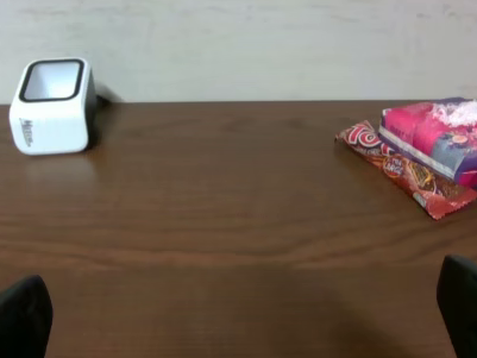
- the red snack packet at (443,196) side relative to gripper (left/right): right
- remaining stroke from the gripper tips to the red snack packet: 25.3 cm
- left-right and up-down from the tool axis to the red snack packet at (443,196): right 20.3 cm / down 11.7 cm
